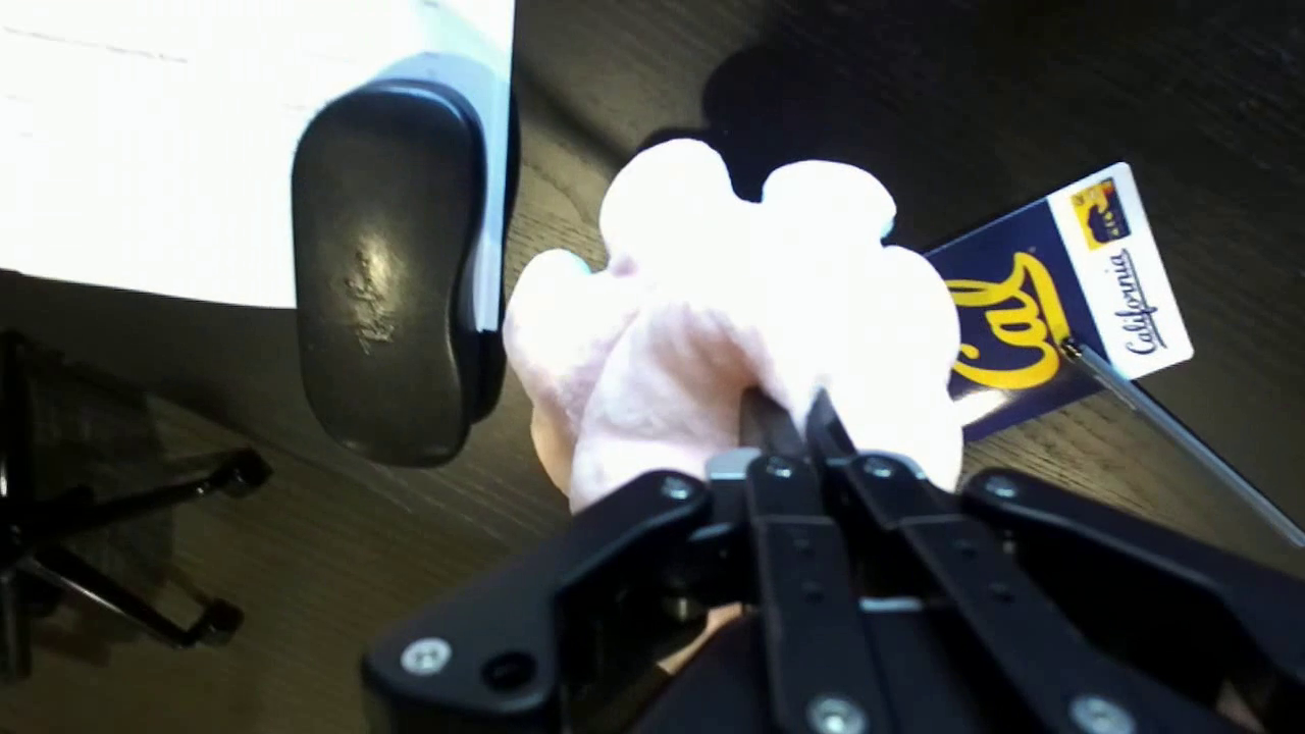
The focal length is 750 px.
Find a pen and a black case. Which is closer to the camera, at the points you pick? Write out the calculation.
Pen: pixel (1182, 439), depth ≈ 33.8 cm
Black case: pixel (393, 276), depth ≈ 30.3 cm
Compare the depths: 30.3 < 33.8
Answer: black case
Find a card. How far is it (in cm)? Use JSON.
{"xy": [1055, 296], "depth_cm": 31.6}
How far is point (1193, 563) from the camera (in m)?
0.10
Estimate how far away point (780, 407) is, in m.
0.16
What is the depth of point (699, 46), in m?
0.30
